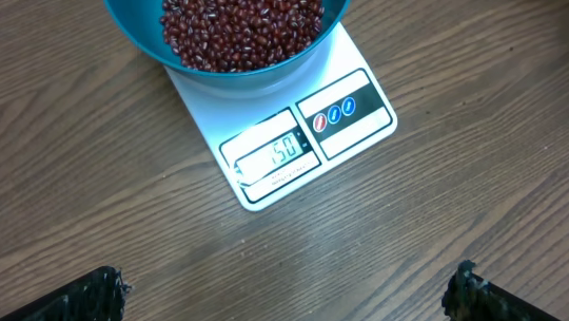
distance between the spot at pixel [7, 223] and the flat white rectangular kitchen scale seen at [357, 70]: 32 centimeters
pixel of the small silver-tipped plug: No small silver-tipped plug in this image
